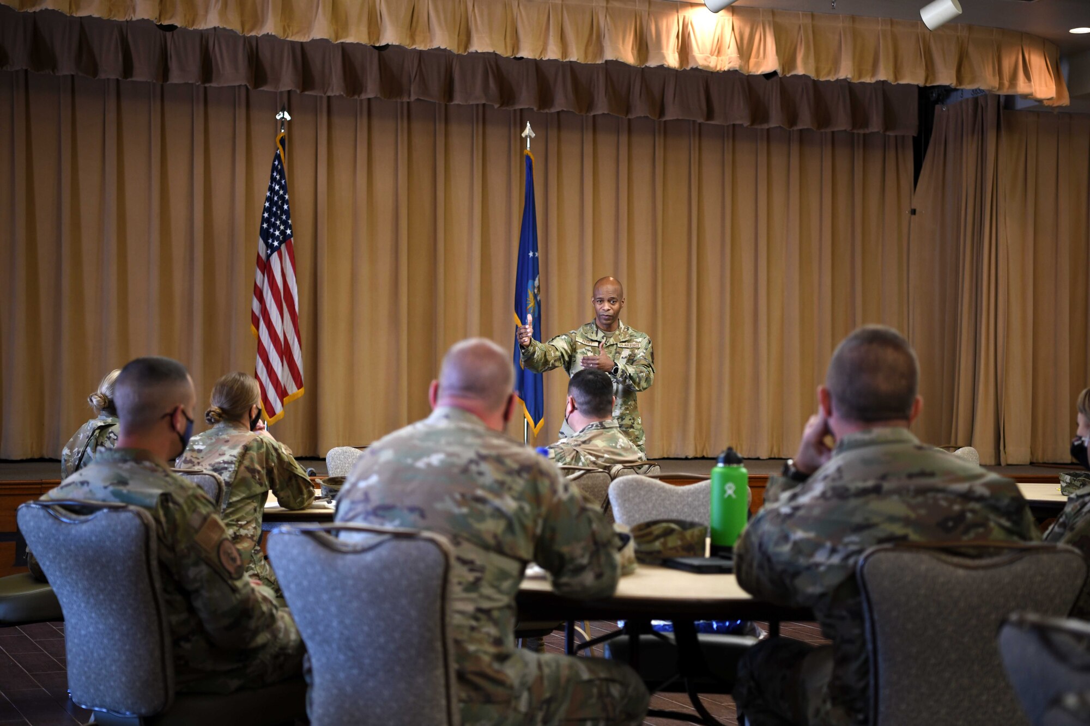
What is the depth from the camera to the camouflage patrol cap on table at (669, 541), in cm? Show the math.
Opposite edges: (634, 545), (707, 533)
Actual span across the view: about 18.7 cm
Span in pixels = sqrt((707 - 634)^2 + (545 - 533)^2) = 74 px
Focal length: about 1040 px
Distance = focal length * actual span / span in pixels = 1040 * 18.7 / 74 = 262.8 cm
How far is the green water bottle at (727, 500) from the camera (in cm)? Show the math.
Opposite edges: (730, 446), (730, 550)
Actual span across the view: about 26.5 cm
Span in pixels = 550 - 446 = 104 px
Distance = focal length * actual span / span in pixels = 1040 * 26.5 / 104 = 265.0 cm
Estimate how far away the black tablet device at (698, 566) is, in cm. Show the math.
Opposite edges: (663, 564), (733, 566)
Actual span across the view: about 16.8 cm
Span in pixels = sqrt((733 - 663)^2 + (566 - 564)^2) = 70 px
Distance = focal length * actual span / span in pixels = 1040 * 16.8 / 70 = 249.6 cm
